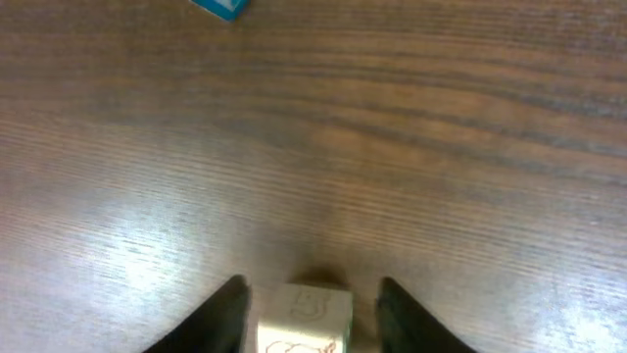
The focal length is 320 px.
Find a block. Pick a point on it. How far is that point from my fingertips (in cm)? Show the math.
Where the fingertips would meet: pixel (310, 292), depth ≈ 9.5 cm
Block: pixel (306, 320), depth ≈ 10.9 cm
Ahead = object depth − fingertip depth = 10.9 − 9.5 = 1.4 cm
Right of the fingertips ≈ -0.1 cm
Down from the fingertips ≈ 1.5 cm
Distance = √(ahead² + right² + down²) = √(1.4² + (-0.1)² + 1.5²) = 2.1 cm
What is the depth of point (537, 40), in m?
0.101
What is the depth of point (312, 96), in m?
0.121
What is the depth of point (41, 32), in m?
0.145
